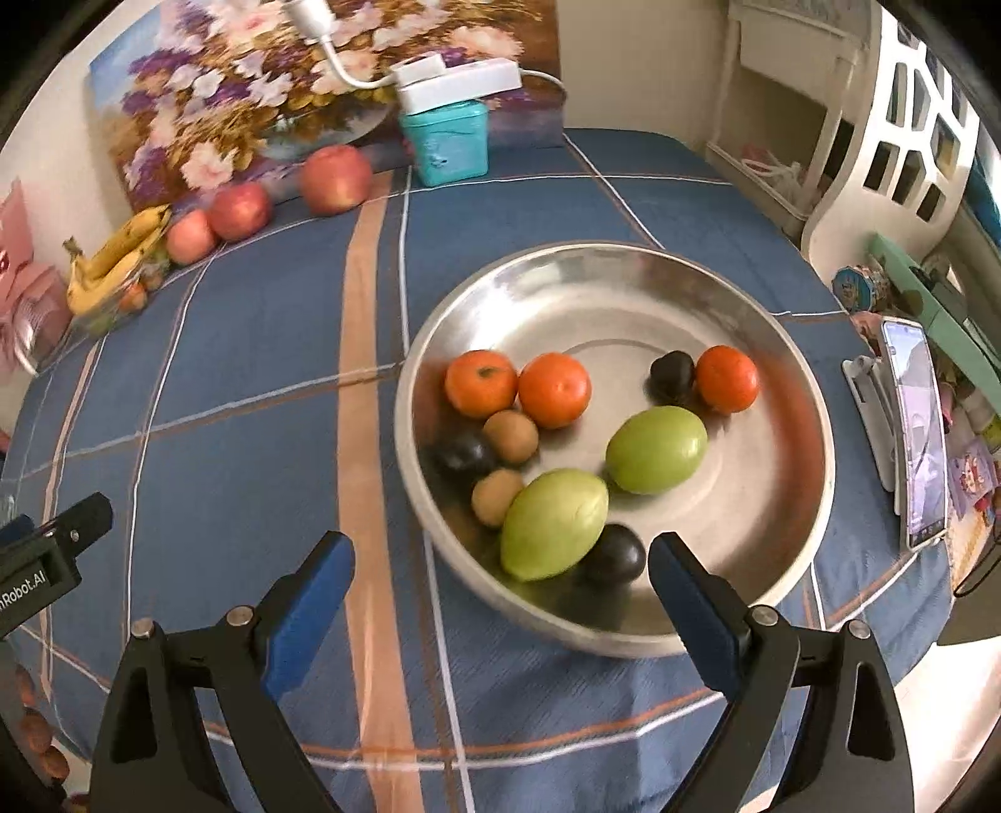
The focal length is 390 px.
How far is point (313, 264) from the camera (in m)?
0.28
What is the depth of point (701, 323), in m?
0.22
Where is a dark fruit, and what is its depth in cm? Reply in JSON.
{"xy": [617, 560], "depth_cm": 15.1}
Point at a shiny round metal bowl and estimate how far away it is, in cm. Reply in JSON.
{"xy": [752, 512], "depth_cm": 16.9}
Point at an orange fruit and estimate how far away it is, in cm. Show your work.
Position in the image: (554, 385)
Opposite edges: (528, 363), (580, 415)
Span in the image = √((580 - 528)² + (415 - 363)²) = 74 px
Actual span ≈ 3.5 cm
Distance from the camera = focal length × actual span / span in the image = 390 × 3.5 / 74 = 18.4 cm
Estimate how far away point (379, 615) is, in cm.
16.0
